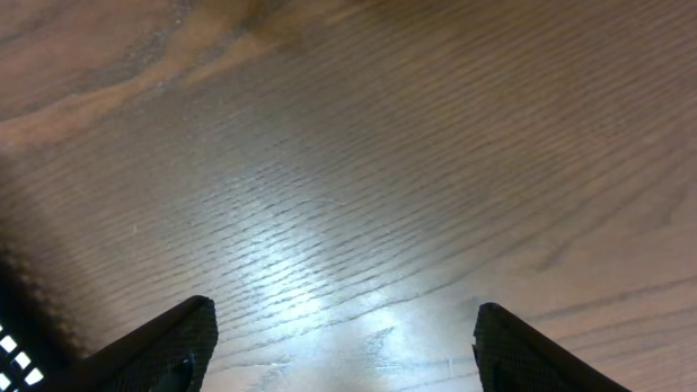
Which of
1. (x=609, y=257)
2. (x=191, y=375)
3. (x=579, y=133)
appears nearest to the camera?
(x=191, y=375)

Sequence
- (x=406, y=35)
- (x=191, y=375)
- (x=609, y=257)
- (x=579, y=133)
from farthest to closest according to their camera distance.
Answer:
1. (x=609, y=257)
2. (x=579, y=133)
3. (x=406, y=35)
4. (x=191, y=375)

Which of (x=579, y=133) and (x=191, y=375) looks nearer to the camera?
(x=191, y=375)

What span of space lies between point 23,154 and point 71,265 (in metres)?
0.07

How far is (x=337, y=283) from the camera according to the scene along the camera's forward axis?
222 mm

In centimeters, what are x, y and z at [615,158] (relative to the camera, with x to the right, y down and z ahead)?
(15.0, -2.1, 20.6)

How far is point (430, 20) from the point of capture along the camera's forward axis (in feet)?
0.58

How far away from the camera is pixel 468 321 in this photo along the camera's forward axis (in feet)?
0.78

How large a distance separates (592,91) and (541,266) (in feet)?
0.34

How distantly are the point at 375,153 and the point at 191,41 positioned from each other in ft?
0.35

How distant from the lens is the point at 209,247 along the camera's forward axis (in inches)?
8.21

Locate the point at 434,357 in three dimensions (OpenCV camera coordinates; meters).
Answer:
(0.058, 0.109, 0.247)

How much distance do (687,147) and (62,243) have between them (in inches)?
14.02

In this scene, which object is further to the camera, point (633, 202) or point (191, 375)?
point (633, 202)

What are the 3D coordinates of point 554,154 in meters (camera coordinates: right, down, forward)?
(0.114, -0.023, 0.203)

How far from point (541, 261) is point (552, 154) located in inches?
2.67

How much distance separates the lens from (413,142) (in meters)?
0.20

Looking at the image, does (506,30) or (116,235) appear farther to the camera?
(116,235)

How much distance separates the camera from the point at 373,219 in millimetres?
209

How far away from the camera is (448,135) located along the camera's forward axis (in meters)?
0.20

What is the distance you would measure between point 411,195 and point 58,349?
0.24m

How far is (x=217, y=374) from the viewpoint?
0.24m

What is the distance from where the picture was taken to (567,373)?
60 mm
